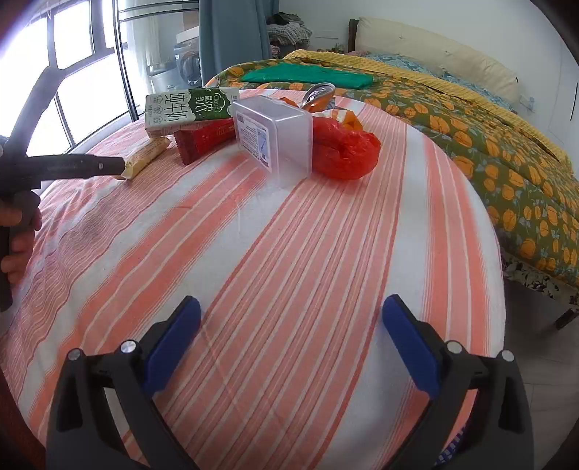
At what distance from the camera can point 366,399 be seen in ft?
0.26

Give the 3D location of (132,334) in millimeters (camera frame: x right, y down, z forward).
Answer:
(-90, 56, 96)

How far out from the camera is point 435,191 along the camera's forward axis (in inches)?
7.25

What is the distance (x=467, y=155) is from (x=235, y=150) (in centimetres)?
42.9

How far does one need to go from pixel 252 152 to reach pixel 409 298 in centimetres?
17.4

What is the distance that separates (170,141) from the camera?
25.0cm

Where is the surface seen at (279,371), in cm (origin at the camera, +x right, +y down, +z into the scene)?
(-0.5, 6.3, 9.0)

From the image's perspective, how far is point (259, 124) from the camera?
0.512ft

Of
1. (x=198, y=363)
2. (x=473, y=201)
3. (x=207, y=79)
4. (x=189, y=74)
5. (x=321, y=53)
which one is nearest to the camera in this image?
(x=198, y=363)

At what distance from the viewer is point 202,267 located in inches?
5.09

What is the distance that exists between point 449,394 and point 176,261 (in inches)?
6.05

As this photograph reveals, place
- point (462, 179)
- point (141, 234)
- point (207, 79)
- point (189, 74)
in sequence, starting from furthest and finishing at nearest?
1. point (189, 74)
2. point (207, 79)
3. point (462, 179)
4. point (141, 234)

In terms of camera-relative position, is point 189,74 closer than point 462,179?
No

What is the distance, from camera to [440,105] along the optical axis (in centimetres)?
46.9

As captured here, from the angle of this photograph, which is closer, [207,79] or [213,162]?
[213,162]

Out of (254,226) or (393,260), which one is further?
(254,226)

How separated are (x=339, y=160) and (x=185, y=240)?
0.13 m

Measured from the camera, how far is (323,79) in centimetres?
47.1

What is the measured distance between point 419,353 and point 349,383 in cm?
3.6

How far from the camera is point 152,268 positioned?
5.00 inches

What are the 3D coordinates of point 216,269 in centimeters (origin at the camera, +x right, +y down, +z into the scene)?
(-4.4, 2.0, 12.9)

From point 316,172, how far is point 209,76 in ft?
5.89

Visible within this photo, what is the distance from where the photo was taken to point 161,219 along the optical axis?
0.520ft
